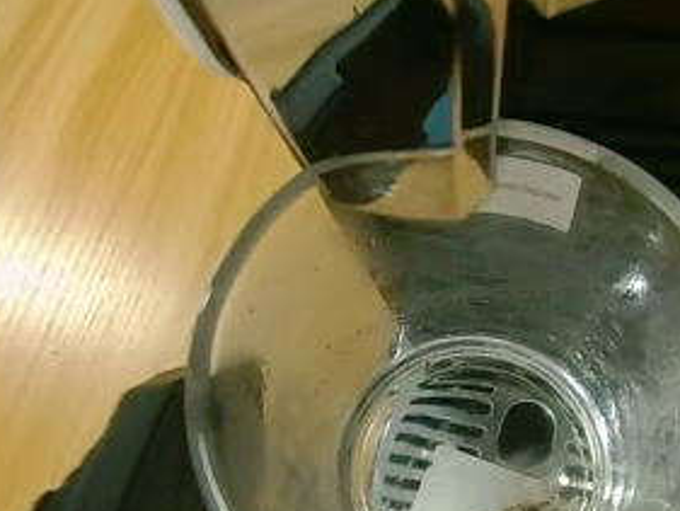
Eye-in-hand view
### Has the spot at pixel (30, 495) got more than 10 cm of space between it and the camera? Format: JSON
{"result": true}

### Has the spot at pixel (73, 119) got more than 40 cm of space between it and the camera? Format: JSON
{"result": false}

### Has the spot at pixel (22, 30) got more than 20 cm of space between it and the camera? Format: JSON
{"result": true}

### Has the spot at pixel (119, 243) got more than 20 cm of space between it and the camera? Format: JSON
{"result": true}

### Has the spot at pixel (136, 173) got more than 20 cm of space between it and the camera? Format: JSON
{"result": true}

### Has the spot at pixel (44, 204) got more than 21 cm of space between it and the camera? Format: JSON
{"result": true}

